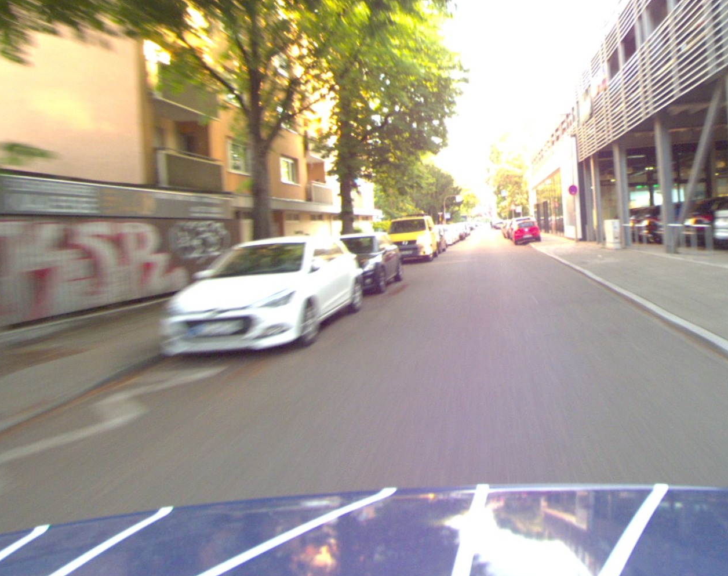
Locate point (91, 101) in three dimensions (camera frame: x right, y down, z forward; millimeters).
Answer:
(-7432, -5430, 16684)

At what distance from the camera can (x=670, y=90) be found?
1321cm

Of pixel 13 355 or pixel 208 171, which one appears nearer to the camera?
pixel 13 355

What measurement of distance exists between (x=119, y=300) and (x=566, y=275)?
1021 cm

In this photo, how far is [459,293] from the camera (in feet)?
38.8

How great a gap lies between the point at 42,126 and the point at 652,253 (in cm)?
1879

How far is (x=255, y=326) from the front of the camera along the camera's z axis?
22.2ft

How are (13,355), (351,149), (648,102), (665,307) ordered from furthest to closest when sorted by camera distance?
(351,149), (648,102), (13,355), (665,307)

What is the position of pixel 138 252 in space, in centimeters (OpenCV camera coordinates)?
(-422, -79, 1176)

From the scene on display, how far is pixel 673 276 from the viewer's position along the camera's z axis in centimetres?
1054

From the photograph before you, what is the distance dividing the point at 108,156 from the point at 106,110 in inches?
51.6

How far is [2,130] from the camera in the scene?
56.5 feet

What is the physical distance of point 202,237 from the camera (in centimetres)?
1408

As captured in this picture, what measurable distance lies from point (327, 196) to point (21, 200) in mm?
23505

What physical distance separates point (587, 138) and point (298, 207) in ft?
47.7

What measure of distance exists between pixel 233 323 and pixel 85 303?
15.7 ft

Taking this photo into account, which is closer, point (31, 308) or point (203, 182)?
point (31, 308)

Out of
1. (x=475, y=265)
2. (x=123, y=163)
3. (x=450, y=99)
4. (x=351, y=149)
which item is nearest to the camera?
(x=123, y=163)

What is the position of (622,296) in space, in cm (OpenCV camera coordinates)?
(495, 20, 930)

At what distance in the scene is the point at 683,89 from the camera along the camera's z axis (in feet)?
37.6

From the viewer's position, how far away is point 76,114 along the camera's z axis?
1683 cm

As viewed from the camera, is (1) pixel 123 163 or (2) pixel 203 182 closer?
(1) pixel 123 163

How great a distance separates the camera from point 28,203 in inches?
365
